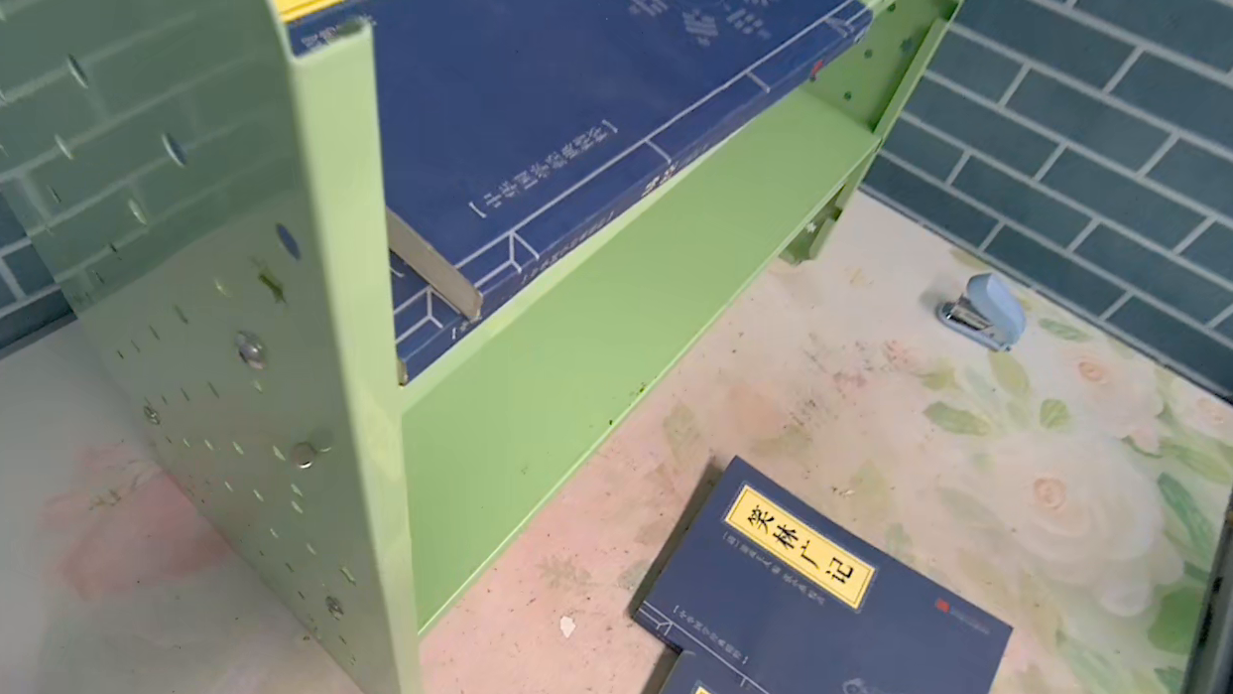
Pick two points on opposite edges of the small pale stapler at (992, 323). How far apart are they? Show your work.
Physical size ≈ 6.0 cm
Endpoints: (963, 292), (1013, 345)
Apparent size = √((1013 - 963)² + (345 - 292)²) = 73 px
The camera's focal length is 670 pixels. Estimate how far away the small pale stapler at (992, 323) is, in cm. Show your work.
Depth = focal length · physical size / apparent size = 670 · 6.0 / 73 = 55.1 cm
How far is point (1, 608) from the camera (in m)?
0.38
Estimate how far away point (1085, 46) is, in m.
0.56
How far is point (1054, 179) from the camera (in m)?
0.62
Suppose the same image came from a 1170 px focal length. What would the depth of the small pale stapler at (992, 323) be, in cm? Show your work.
Depth = focal length · physical size / apparent size = 1170 · 6.0 / 73 = 96.2 cm
